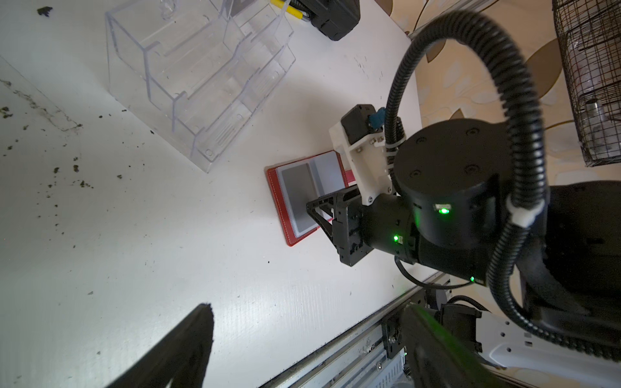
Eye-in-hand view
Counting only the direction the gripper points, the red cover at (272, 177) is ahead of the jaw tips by 21 cm.
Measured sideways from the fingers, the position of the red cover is 5 cm to the left.
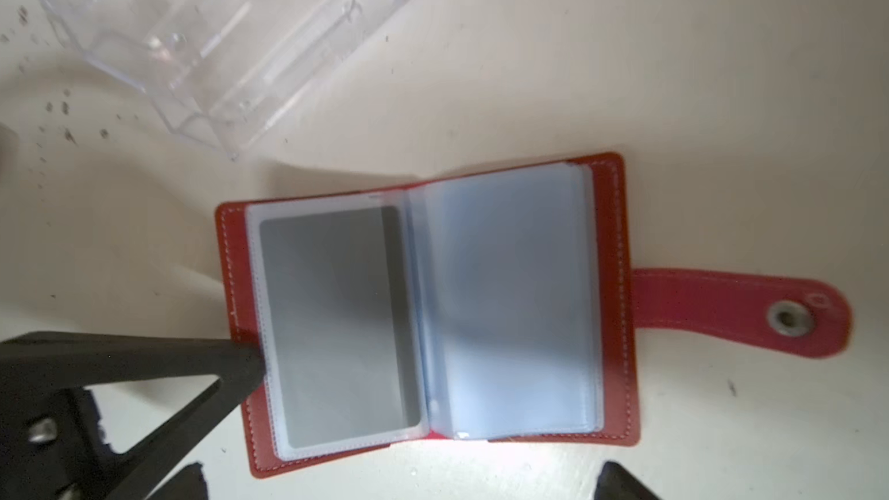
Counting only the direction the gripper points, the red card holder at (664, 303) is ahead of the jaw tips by 6 cm.
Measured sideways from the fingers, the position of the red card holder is 10 cm to the right.
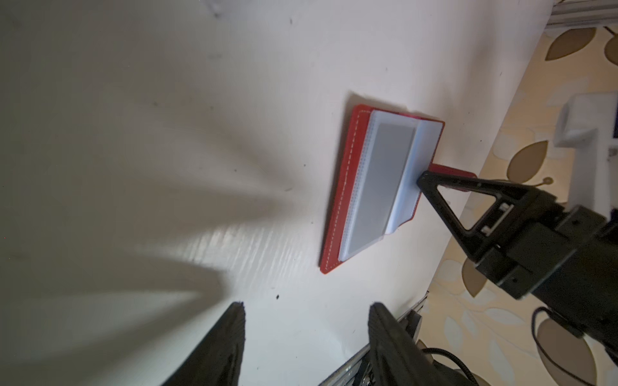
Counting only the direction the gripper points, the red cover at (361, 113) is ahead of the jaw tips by 5 cm.
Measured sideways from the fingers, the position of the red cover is 3 cm to the right.
